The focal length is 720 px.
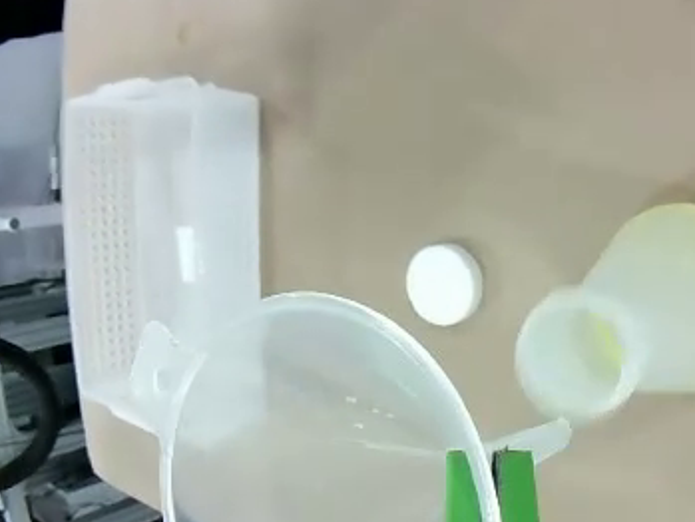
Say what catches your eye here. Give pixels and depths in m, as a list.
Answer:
- flask [672,303]: 0.255 m
- funnel [325,443]: 0.189 m

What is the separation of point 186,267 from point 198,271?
0.366 feet

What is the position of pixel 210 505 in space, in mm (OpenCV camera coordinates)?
(-39, 65, 187)

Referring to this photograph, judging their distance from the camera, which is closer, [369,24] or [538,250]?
[538,250]

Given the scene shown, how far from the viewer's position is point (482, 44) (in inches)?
17.30

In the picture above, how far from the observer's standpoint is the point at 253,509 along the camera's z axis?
0.618 feet

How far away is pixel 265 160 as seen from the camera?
57.9cm

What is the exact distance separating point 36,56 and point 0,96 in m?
0.397

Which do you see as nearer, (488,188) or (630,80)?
(630,80)

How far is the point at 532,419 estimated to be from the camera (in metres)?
0.444

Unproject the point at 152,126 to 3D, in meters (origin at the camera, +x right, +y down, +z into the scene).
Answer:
(-0.191, -0.130, 0.675)

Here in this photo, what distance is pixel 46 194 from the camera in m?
2.773

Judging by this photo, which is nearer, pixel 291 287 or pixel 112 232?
pixel 291 287

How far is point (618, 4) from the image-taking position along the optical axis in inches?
14.88

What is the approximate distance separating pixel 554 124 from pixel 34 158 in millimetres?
2836

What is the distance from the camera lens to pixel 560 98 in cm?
40.9

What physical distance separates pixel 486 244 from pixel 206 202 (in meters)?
0.217

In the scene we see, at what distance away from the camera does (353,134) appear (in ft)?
1.695
